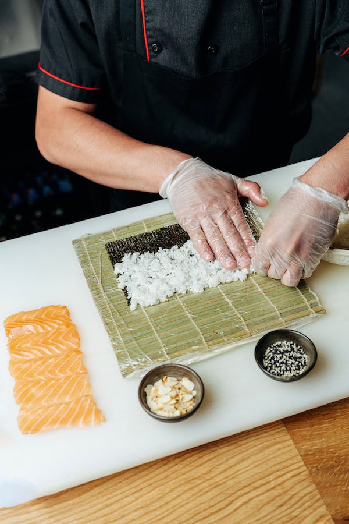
Does a 6 cm opening suffice to grasp the clear plastic glove @ [213, 211] across its width? Nope.
how big is the bamboo sushi rolling mat lengthwise 28 cm.
Check whether the salmon fillet @ [49, 371] measures more than 17 cm from side to side. Nope.
